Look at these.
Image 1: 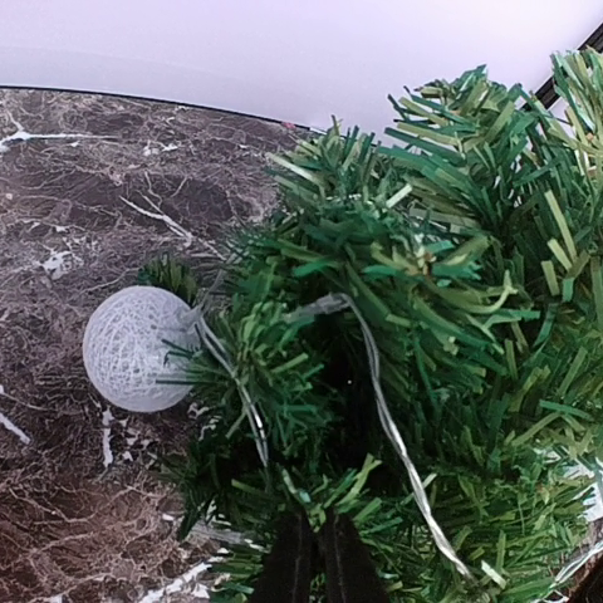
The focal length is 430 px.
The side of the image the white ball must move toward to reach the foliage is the right.
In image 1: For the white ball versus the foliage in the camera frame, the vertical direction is down.
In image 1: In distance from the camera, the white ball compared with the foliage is farther.
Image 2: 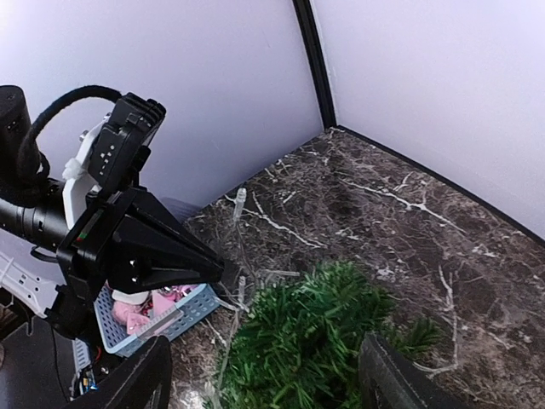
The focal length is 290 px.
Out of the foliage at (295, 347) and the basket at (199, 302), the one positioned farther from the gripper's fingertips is the basket.
